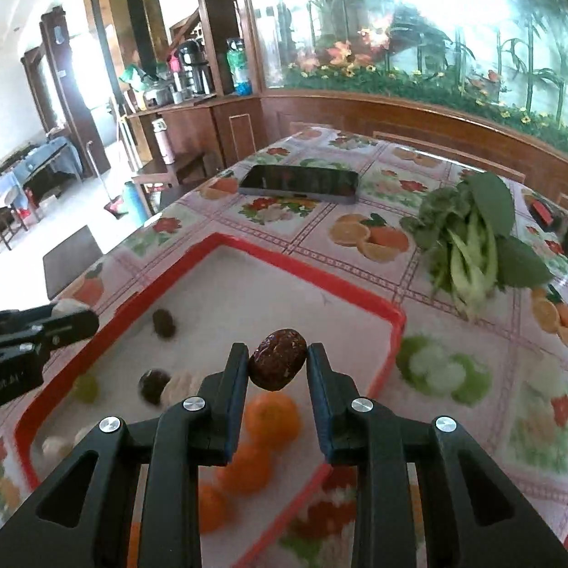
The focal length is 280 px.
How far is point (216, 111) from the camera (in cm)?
117.5
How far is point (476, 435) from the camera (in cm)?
13.6
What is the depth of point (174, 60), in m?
1.29
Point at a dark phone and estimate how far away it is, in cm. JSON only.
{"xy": [264, 179], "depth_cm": 38.1}
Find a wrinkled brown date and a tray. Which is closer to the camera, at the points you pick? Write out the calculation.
Wrinkled brown date: pixel (279, 356), depth ≈ 11.4 cm
Tray: pixel (229, 290), depth ≈ 25.5 cm
Compare the depths: 11.4 < 25.5
Closer to the camera: wrinkled brown date
